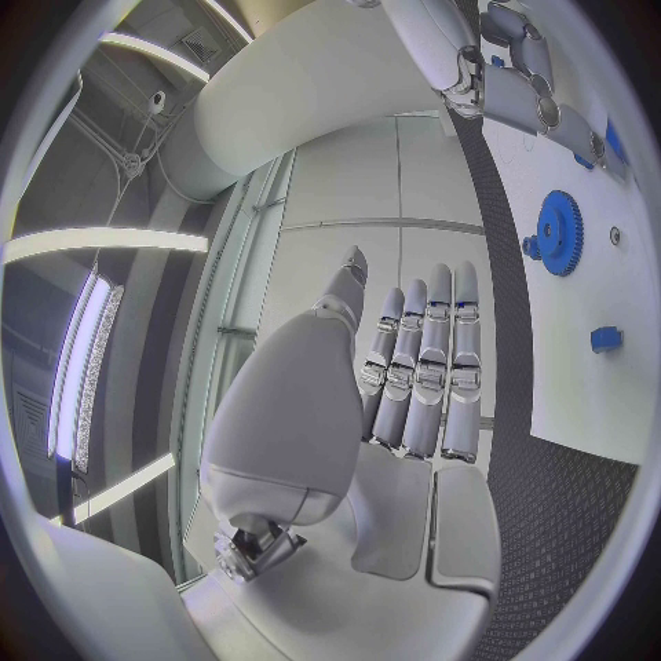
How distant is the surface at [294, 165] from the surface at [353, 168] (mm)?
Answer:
Around 651mm.
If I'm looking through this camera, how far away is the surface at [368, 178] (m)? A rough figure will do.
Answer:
Around 1.16m.
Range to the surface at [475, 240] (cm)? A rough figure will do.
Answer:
Around 85cm.
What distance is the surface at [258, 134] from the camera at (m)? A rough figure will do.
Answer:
Around 1.09m.
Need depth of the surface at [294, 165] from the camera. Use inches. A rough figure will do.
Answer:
Around 59in.
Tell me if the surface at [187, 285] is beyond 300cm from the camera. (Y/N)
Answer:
N.
